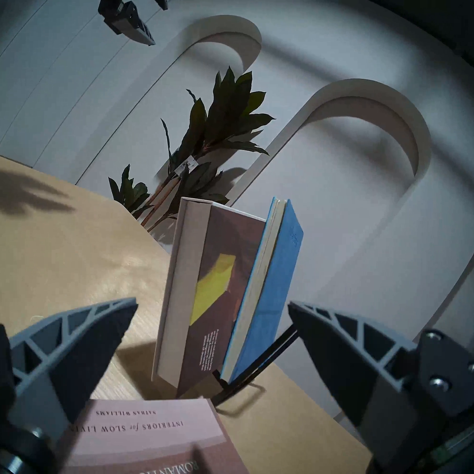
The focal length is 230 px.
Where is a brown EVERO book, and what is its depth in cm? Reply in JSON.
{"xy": [217, 237], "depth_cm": 17.7}
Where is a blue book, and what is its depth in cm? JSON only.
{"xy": [267, 313], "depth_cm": 28.3}
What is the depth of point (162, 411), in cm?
15.2
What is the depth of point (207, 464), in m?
0.133
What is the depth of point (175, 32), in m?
1.701
